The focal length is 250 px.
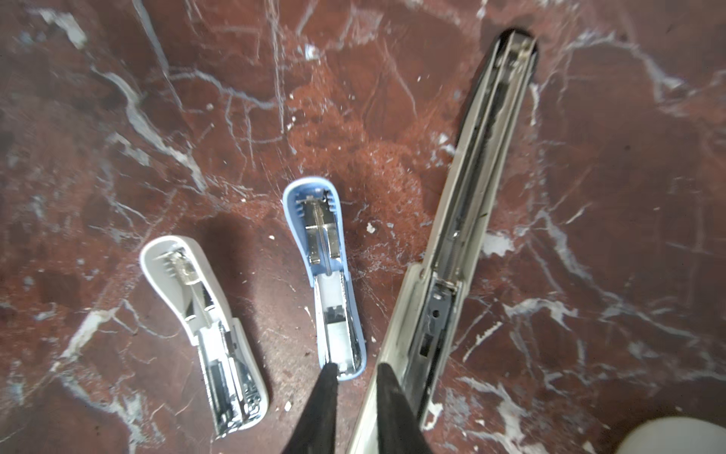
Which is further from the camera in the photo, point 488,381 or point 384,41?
point 384,41

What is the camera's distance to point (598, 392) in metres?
0.148

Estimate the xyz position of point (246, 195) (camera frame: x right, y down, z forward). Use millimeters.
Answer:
(-72, -21, 172)

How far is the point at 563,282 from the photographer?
15.6 centimetres

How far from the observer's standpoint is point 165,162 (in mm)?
177

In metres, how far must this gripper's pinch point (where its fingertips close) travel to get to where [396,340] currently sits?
0.061

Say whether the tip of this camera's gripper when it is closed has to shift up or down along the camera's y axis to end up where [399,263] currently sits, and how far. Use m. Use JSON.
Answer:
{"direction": "up", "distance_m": 0.030}

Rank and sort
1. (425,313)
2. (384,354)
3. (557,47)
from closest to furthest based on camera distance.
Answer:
(425,313) < (384,354) < (557,47)

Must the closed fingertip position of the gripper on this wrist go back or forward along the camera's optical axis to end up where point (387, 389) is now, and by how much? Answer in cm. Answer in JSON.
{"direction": "back", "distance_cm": 1.7}

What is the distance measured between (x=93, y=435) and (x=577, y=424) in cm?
29.4

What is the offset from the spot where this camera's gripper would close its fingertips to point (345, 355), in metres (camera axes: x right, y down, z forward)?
(-0.004, 0.016, 0.048)

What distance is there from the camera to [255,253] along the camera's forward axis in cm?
16.7

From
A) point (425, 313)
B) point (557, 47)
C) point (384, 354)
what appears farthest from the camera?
point (557, 47)

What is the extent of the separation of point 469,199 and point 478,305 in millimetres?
63

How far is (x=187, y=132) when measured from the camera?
0.179 metres

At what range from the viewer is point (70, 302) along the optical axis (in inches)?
6.71

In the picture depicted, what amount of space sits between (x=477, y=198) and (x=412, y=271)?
0.171 feet

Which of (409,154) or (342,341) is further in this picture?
(409,154)

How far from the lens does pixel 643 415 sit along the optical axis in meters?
0.146

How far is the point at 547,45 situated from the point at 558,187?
0.299 feet

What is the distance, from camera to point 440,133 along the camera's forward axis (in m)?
0.169

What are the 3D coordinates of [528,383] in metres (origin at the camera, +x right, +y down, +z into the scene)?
(0.103, 0.085, 0.151)

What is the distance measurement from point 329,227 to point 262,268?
0.059 meters

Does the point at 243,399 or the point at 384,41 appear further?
the point at 384,41

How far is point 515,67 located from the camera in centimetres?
14.1

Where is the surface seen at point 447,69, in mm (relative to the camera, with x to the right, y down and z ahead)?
(64, -101, 173)

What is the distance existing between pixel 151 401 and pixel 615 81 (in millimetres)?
355
